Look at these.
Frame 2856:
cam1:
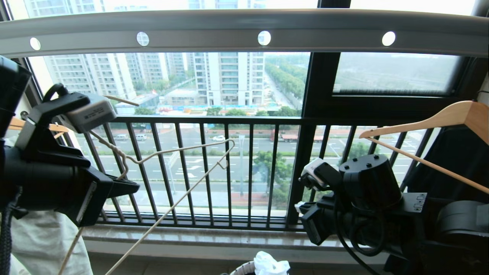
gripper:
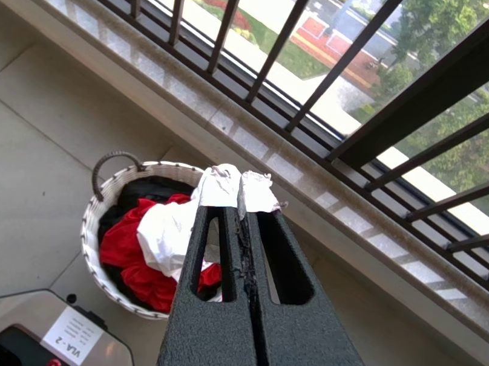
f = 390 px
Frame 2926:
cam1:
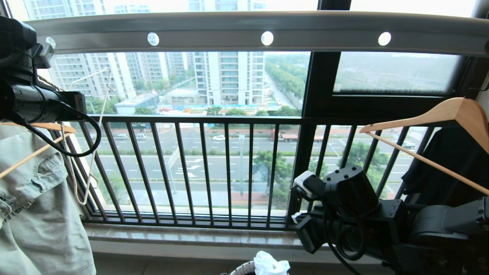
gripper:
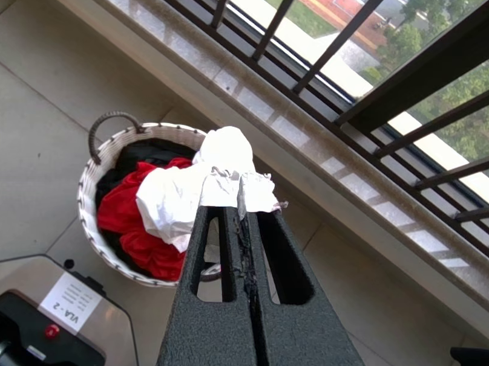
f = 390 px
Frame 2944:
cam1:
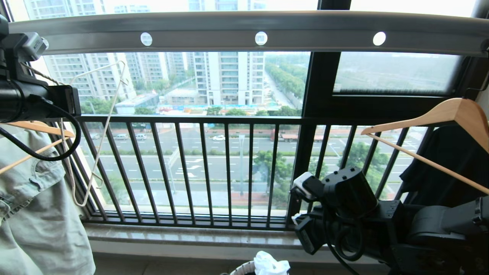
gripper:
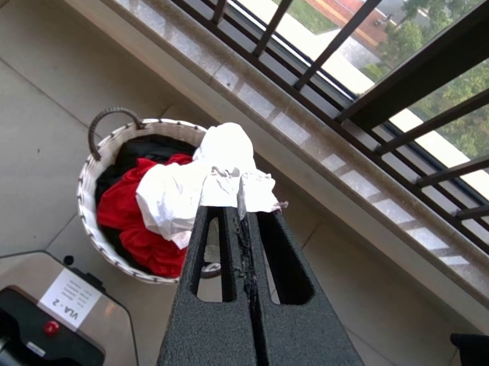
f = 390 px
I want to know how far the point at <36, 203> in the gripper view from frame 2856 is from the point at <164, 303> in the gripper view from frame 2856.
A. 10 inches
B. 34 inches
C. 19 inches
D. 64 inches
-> C.
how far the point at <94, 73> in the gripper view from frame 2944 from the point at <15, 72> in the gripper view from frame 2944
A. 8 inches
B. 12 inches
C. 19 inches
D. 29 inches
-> A.
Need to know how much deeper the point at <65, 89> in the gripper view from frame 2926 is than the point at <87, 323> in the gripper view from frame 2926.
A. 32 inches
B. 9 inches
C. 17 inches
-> B.
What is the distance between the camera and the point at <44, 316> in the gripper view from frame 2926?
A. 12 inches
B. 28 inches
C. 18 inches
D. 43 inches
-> B.
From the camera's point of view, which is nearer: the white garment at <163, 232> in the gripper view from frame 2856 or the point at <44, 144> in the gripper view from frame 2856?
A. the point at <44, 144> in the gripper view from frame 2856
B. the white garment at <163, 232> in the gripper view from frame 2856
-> B.
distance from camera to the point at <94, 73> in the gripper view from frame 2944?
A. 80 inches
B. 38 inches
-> B.
